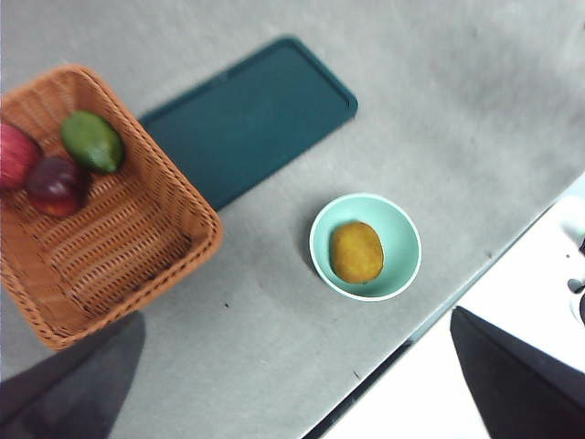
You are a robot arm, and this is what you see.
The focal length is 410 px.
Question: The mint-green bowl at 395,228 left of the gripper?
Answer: No

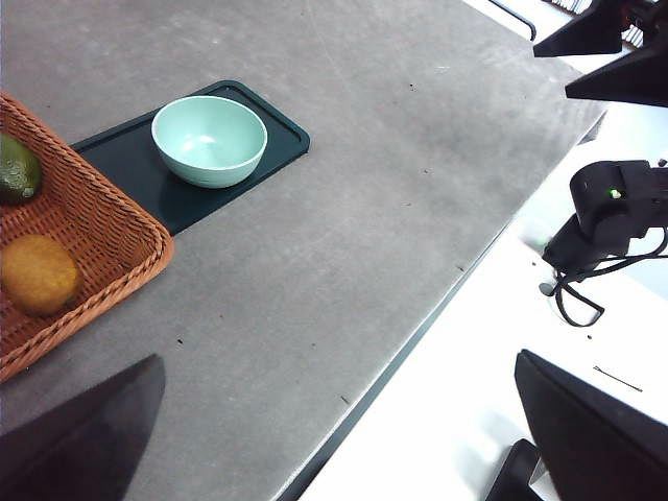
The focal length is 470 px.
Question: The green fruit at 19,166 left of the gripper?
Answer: Yes

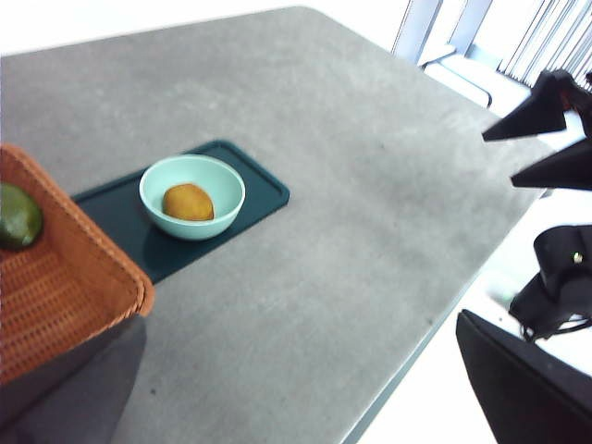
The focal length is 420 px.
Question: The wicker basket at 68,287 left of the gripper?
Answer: Yes

